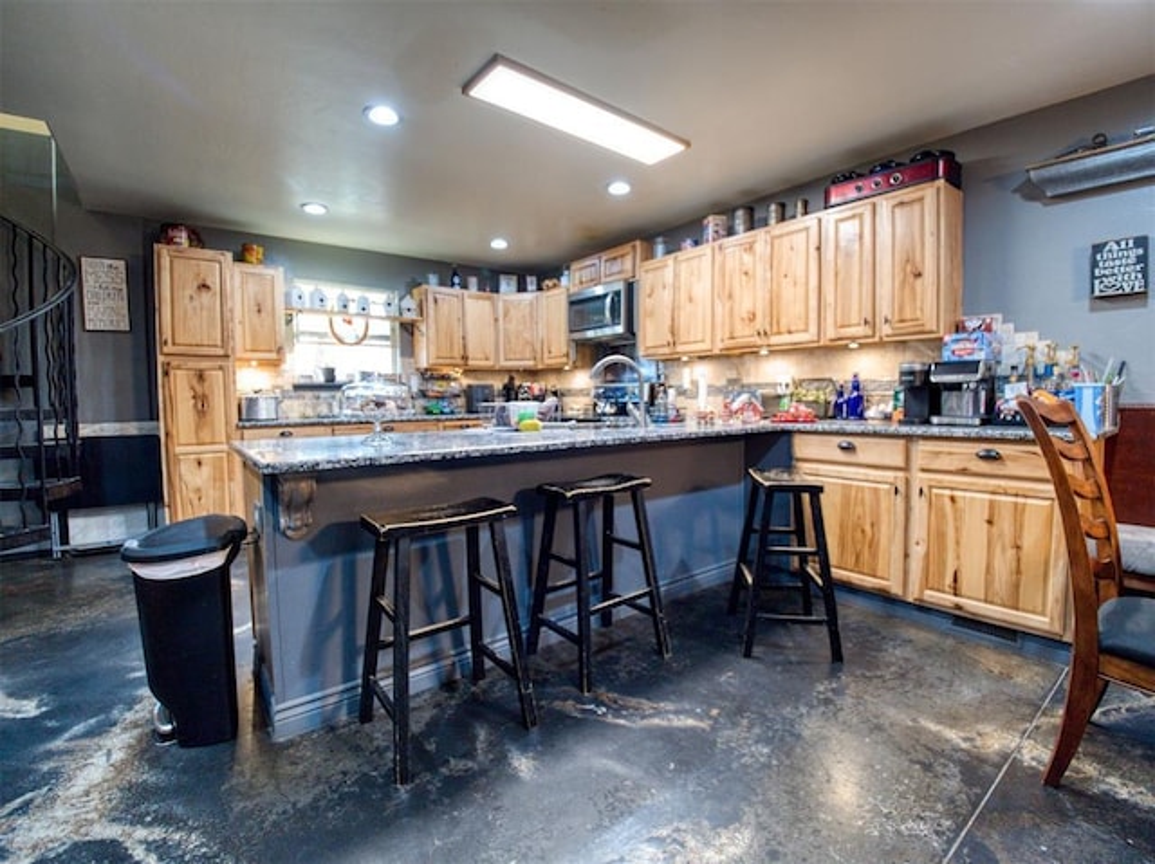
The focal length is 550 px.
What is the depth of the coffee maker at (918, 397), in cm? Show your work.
Endpoints: (915, 362), (923, 424)
Actual span ≈ 32.2 cm
Span in the image = √((923 − 915)² + (424 − 362)²) = 63 px
Distance = focal length × actual span ÷ span in the image = 550 × 32.2 ÷ 63 = 281.1 cm
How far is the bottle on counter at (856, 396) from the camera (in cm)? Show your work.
Endpoints: (855, 373), (855, 420)
Actual span ≈ 29.0 cm
Span in the image = 420 − 373 = 47 px
Distance = focal length × actual span ÷ span in the image = 550 × 29.0 ÷ 47 = 339.4 cm
